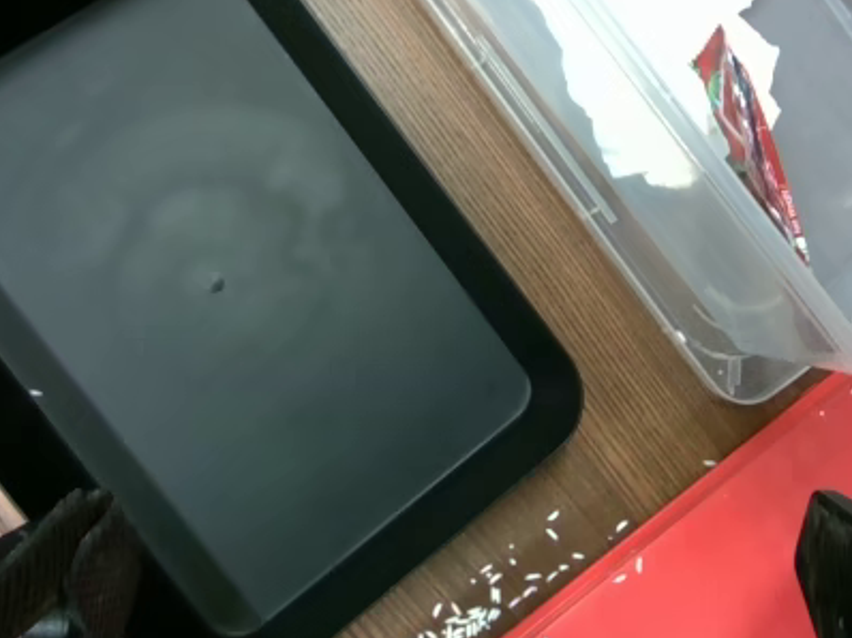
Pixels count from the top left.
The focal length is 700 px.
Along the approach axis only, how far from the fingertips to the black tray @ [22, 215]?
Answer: 190 mm
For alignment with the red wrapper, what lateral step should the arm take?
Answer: right 116 mm
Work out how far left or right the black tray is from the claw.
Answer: left 179 mm
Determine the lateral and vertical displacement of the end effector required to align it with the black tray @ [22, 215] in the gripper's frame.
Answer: left 179 mm / down 26 mm
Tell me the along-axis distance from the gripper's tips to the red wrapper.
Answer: 205 mm
